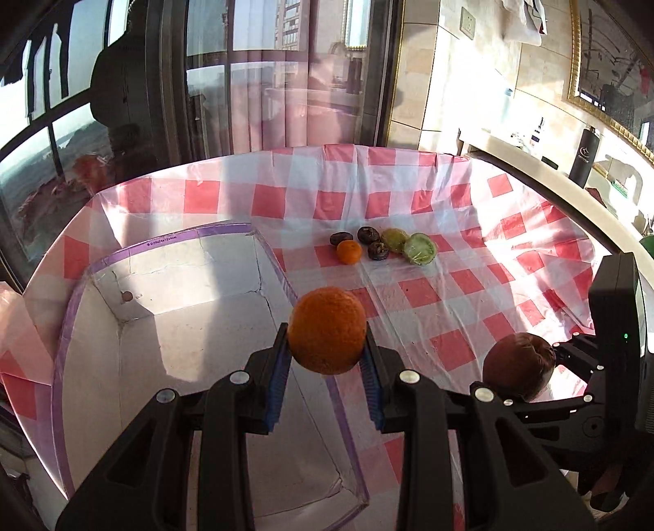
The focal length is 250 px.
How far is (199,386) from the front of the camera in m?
0.25

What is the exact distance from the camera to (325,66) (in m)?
0.51

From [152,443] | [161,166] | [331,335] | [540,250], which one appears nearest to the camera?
[152,443]

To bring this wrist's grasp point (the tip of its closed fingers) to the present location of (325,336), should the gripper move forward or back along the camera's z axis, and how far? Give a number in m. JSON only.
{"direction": "back", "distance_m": 0.035}

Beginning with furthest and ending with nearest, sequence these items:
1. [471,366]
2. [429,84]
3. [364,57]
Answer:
[364,57]
[429,84]
[471,366]

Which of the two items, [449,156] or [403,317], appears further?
[449,156]

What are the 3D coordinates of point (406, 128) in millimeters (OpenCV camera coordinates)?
(209, -367, 559)

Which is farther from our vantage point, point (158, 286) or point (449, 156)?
point (449, 156)

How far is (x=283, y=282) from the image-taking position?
9.01 inches

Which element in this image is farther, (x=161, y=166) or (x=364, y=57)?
(x=364, y=57)

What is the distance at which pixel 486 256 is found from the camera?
470 mm

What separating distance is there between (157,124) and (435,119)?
627 mm

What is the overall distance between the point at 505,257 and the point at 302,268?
458 millimetres

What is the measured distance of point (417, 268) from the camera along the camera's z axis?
42.1 centimetres

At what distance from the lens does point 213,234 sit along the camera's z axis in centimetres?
28.0

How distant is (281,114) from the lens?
0.56 metres

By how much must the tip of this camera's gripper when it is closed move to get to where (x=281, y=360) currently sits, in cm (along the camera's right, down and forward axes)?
(-1.6, 0.0, -4.1)

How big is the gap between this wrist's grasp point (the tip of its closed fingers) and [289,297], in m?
0.10

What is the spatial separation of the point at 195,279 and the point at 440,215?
0.50 m

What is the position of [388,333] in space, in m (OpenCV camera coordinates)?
(0.085, 0.086, 0.324)

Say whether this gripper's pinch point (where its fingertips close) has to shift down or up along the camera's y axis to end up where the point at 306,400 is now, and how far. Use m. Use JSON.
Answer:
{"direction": "down", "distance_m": 0.110}

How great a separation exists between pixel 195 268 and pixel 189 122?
0.26 m

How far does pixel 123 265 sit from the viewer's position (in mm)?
242

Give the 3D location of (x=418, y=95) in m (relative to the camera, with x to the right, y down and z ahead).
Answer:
(0.229, -0.426, 0.482)

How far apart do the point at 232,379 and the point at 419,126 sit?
25.88 inches

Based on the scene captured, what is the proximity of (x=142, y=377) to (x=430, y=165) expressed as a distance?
61.4cm

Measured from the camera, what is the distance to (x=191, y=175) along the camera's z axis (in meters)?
0.32
